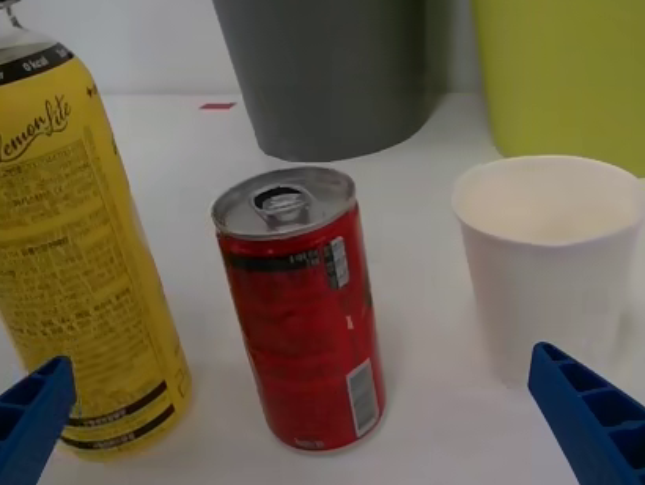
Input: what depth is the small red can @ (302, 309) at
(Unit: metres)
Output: 0.211 m
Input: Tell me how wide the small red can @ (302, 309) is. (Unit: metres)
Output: 0.050 m
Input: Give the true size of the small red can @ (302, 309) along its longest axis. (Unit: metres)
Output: 0.110 m
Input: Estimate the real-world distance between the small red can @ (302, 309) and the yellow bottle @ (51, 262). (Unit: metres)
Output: 0.089 m
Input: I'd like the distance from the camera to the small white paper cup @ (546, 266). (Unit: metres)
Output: 0.213 m
